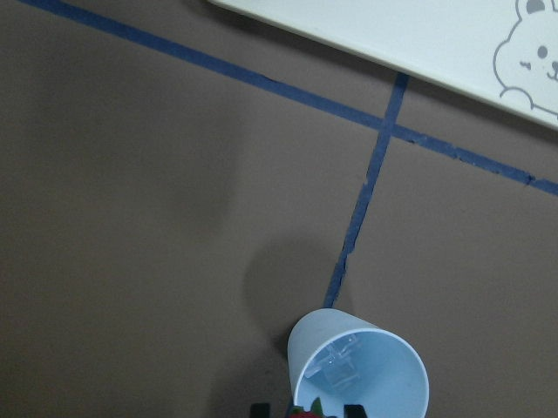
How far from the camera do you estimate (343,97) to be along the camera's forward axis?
0.302 meters

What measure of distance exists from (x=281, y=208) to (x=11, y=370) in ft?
0.708

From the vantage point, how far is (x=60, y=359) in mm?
279

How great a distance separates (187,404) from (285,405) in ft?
0.234

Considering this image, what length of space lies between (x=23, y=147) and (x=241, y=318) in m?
0.191

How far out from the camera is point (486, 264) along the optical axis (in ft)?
1.053

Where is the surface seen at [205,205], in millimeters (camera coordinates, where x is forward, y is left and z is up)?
(290, 53, 4)

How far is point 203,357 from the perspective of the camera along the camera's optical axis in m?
0.292

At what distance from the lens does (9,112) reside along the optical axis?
0.271 m

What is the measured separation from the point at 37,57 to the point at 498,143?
343 millimetres

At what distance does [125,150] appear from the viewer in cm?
28.2

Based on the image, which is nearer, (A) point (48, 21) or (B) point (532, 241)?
(A) point (48, 21)

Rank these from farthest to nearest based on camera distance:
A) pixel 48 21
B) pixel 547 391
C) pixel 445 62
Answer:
pixel 547 391 > pixel 445 62 > pixel 48 21

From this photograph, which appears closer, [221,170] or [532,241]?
[221,170]

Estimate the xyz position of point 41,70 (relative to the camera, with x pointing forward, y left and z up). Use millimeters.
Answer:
(273, 161, 95)

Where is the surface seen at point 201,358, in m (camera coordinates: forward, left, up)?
(0.292, 0.056, -0.106)

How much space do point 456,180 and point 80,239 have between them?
280 millimetres

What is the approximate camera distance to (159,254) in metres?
0.287

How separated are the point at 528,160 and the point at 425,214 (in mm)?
97

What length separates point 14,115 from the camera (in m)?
0.272

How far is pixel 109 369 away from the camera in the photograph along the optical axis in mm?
284

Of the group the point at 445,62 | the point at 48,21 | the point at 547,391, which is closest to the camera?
the point at 48,21

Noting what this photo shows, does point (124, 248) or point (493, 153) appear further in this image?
point (493, 153)
